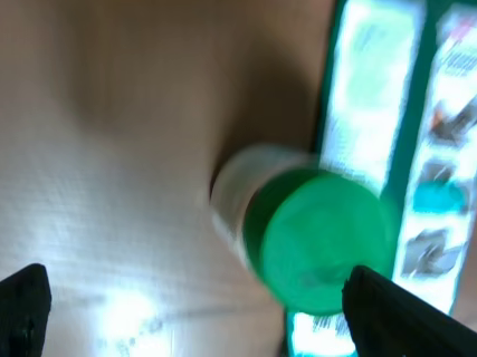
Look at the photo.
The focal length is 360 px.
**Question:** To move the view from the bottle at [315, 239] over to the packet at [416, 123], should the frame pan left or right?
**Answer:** right

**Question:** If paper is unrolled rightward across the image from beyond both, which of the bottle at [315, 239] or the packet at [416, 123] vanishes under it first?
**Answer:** the bottle

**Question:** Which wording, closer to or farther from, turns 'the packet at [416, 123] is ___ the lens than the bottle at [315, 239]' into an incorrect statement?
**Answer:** closer to

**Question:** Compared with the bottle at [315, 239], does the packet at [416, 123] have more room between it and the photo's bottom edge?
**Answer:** yes

